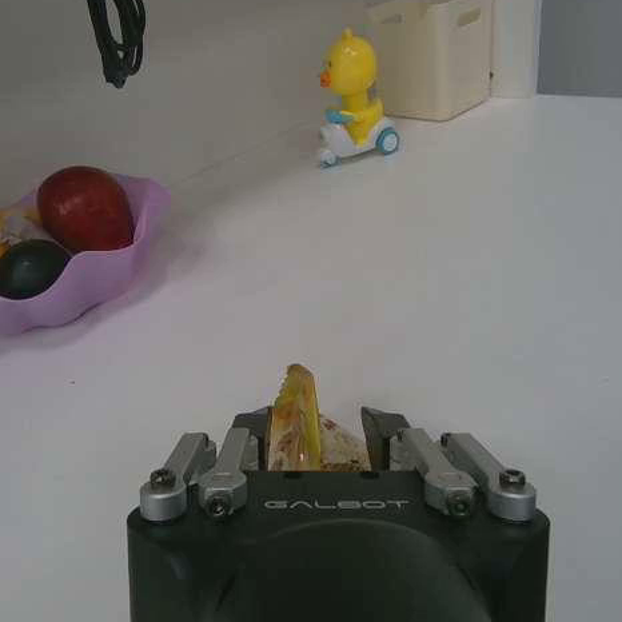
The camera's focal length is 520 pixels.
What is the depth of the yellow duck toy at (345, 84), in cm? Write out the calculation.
Actual size ≈ 10.9 cm
Endpoints: (337, 41), (360, 152)
Size in pixels = √((360 - 337)² + (152 - 41)²) = 113 px
Distance from the camera = focal length · actual size / size in pixels = 520 · 10.9 / 113 = 50.2 cm
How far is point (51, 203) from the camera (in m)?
0.430
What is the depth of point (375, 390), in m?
0.284
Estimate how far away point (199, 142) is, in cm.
61.8
